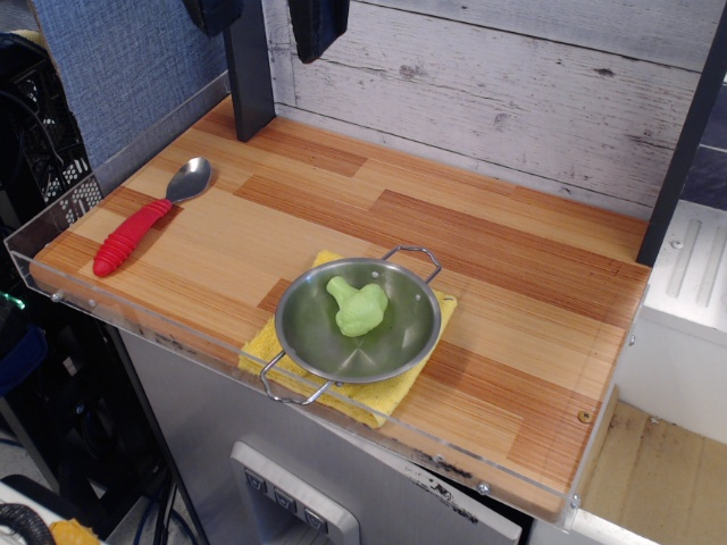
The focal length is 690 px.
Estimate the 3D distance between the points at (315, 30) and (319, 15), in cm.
0.7
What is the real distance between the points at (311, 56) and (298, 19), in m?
0.02
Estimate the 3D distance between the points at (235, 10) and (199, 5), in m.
0.03
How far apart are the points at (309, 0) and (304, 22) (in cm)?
1.1
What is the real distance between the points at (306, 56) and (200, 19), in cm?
5.7
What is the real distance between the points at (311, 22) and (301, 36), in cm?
1.1
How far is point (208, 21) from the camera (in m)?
0.31
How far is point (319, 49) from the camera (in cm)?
28.9
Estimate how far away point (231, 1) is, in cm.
32.2
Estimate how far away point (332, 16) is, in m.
0.30
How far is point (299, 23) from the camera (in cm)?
28.0
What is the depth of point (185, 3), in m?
0.31
